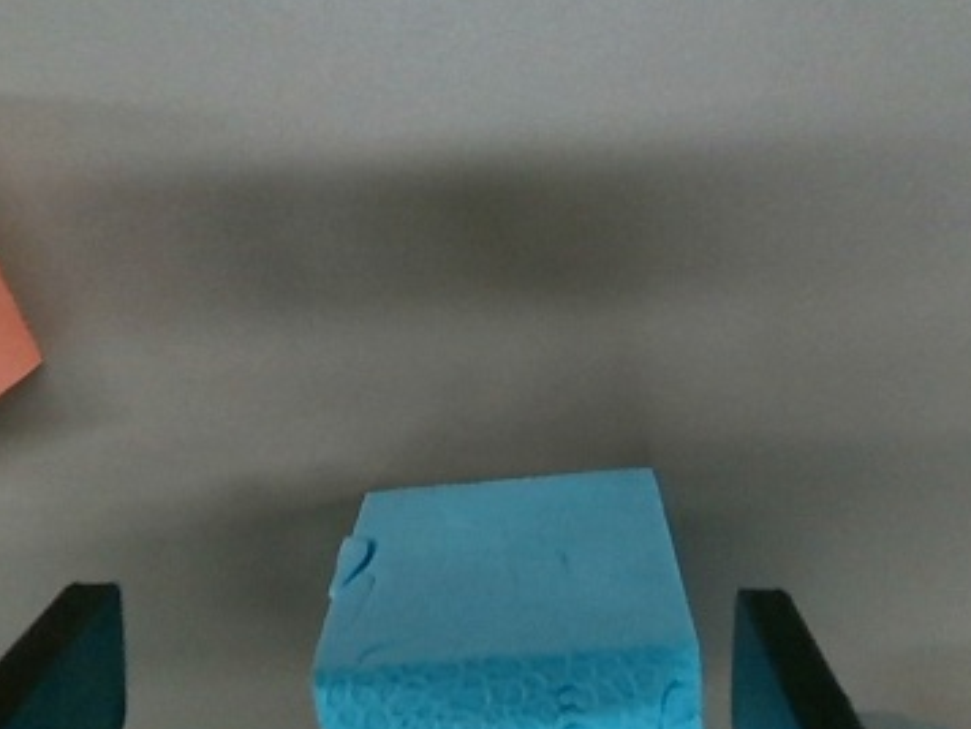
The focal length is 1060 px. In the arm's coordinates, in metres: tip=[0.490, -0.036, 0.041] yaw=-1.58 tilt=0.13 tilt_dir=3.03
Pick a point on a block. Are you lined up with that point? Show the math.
Block: pixel (504, 659)
Going straight down, the gripper lands at: (431, 614)
Error right in the image ≈ 0.011 m
Error up in the image ≈ 0.001 m
Image right, in the arm's axes = (cos(yaw), sin(yaw)) = (cos(-1.58), sin(-1.58)) = (-0.009, -1.000)
Image up, in the arm's axes = (-sin(yaw), cos(yaw)) = (1.000, -0.009)
Move = error right × image right + error up × image up = 0.011 × (-0.009, -1.000) + 0.001 × (1.000, -0.009) = (0.001, -0.011) m
Goal = tip + move = (0.490, -0.036) + (0.001, -0.011) = (0.491, -0.047) m
Distance to move = √(0.001² + (-0.011)²) = 0.011 m
Lined up (within 0.02 m)? 0.011 < 0.02, so yes
